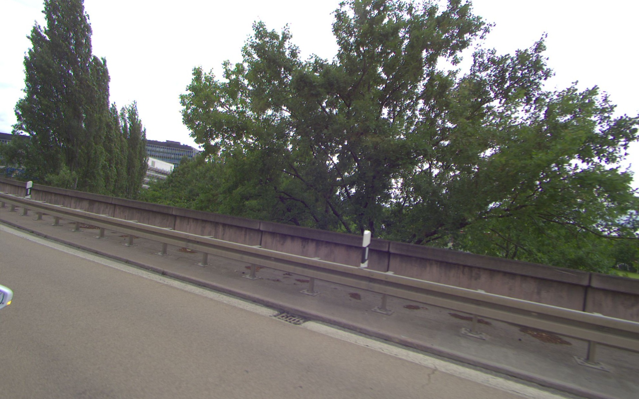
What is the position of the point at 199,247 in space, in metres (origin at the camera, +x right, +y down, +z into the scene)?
(-2.46, 0.77, 6.63)

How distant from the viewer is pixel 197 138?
1038cm

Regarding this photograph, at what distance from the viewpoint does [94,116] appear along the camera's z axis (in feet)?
77.7

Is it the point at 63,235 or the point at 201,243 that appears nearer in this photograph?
the point at 201,243

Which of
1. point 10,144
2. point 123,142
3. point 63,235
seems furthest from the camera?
point 123,142

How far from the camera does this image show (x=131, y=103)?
55.2 meters

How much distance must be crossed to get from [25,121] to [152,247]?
22844 millimetres

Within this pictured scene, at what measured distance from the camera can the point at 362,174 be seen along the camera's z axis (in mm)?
7950

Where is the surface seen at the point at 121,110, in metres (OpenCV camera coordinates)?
(-32.94, -15.57, 54.35)

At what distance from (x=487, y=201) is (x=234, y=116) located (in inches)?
283

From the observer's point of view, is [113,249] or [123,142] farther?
[123,142]

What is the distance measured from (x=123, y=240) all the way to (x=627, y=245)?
443 inches

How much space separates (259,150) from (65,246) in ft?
16.7

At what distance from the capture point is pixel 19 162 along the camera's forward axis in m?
21.9

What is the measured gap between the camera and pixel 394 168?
710 cm

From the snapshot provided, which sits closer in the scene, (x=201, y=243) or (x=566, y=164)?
(x=566, y=164)

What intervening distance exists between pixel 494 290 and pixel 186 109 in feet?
37.9

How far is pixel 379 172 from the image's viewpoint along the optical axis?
7.22 meters

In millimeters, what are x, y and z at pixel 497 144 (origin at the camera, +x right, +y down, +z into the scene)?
(3121, -1084, 5821)

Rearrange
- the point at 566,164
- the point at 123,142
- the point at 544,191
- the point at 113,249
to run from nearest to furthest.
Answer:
the point at 566,164
the point at 544,191
the point at 113,249
the point at 123,142

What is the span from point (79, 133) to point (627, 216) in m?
29.3

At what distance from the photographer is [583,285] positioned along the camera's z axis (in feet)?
15.9

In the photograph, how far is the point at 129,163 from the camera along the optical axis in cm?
5404
